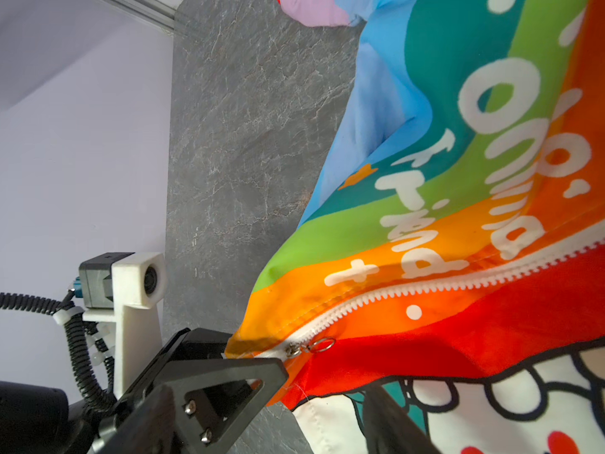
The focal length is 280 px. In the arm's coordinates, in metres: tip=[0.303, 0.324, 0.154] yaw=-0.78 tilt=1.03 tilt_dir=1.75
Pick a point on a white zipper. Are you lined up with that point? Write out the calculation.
White zipper: pixel (569, 247)
Spot straight below the gripper: (422, 339)
Gap right in the picture ≈ 0.060 m
Gap up in the picture ≈ 0.048 m
Picture right, in the arm's axes = (cos(yaw), sin(yaw)) = (cos(-0.78), sin(-0.78)) = (0.711, -0.703)
Picture up, in the arm's axes = (-sin(yaw), cos(yaw)) = (0.703, 0.711)
Move = gap right · picture right + gap up · picture up = 0.060 · (0.711, -0.703) + 0.048 · (0.703, 0.711) = (0.076, -0.008) m
New position = tip + move = (0.303, 0.324) + (0.076, -0.008) = (0.379, 0.316) m
Distance to move = √(0.076² + (-0.008)²) = 0.076 m
Lined up (within 0.02 m)? 0.076 ≥ 0.02, so no
